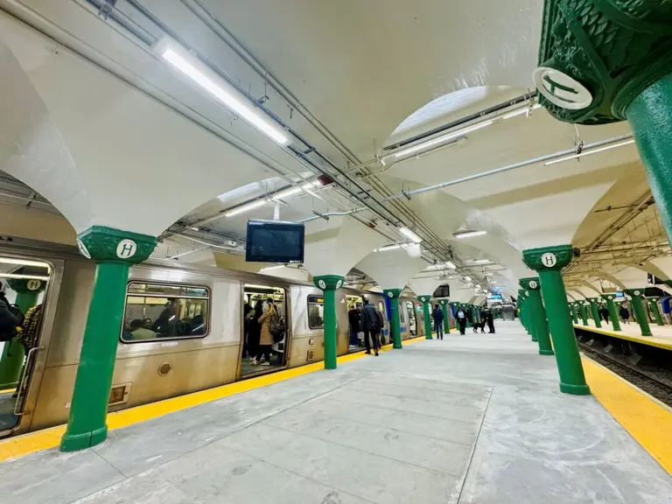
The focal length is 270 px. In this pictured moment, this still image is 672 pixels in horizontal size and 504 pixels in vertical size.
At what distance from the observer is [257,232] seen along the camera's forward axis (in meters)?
4.89

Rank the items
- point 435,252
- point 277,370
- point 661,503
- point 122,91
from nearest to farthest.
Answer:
1. point 661,503
2. point 122,91
3. point 277,370
4. point 435,252

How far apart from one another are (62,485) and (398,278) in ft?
30.9

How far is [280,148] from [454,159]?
110 inches

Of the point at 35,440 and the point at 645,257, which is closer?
the point at 35,440

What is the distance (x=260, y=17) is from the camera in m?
2.27

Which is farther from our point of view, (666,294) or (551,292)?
(666,294)

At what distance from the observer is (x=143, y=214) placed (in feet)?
10.9

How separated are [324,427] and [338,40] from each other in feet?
12.8

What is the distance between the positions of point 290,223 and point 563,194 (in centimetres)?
454

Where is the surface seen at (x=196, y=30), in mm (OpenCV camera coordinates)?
(-1215, -1931, 2340)

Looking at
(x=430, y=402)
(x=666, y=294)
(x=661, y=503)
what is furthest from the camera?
(x=666, y=294)

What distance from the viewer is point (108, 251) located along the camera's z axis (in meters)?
2.97

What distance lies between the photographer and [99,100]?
104 inches

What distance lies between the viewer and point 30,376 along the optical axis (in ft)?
9.80

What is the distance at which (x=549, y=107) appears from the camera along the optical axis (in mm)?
1325

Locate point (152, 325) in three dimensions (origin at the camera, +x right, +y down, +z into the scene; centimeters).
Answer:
(-295, 118, 433)

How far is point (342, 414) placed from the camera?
3297 millimetres

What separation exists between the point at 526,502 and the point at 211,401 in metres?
3.86

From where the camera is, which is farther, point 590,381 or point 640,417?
point 590,381

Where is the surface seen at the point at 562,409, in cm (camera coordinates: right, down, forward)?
(270, 188, 321)

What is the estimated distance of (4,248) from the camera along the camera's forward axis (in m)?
2.98

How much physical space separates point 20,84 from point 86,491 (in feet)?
11.0
